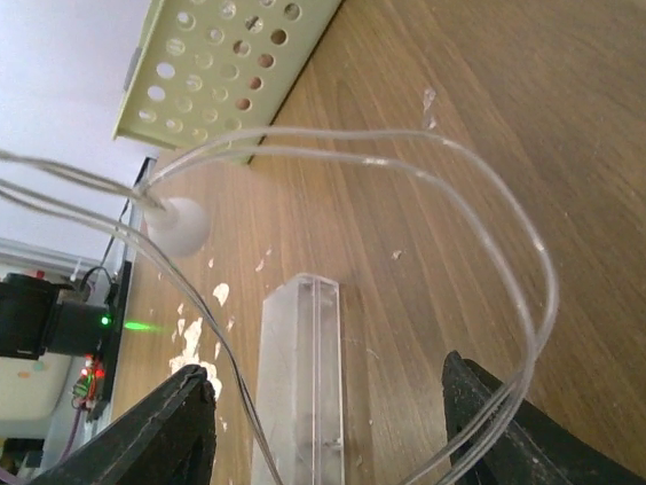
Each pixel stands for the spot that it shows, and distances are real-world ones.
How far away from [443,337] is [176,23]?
200mm

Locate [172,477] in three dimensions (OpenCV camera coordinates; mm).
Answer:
(-26, 41, 79)

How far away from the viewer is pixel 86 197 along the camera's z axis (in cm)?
78.7

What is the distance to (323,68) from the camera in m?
0.238

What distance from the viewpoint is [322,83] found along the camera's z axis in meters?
0.235

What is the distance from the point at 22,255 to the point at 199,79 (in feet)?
2.535

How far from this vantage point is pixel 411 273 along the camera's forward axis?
139 mm

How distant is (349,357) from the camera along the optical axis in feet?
0.506

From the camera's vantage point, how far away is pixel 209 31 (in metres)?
0.233

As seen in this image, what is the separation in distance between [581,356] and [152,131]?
0.804 feet

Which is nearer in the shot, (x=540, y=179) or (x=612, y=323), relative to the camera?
(x=612, y=323)

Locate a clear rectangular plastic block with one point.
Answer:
(299, 346)

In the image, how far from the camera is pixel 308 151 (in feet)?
0.734

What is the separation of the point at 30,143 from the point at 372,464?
2.510 ft

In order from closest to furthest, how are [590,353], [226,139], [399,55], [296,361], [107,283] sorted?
[590,353] → [296,361] → [399,55] → [226,139] → [107,283]

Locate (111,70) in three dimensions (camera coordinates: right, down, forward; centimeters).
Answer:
(-30.1, -24.5, 63.0)

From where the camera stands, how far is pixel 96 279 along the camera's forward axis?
743 millimetres

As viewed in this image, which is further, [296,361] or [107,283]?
[107,283]
